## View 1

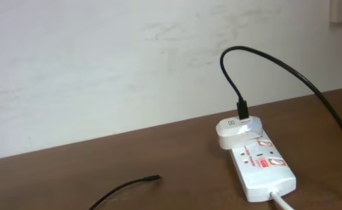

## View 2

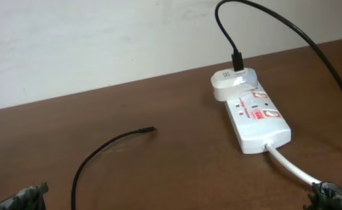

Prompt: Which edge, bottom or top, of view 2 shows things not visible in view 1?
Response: Bottom

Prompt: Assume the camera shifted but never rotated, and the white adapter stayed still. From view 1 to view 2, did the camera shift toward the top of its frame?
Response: No

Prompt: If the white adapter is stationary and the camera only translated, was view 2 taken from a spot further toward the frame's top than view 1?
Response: No

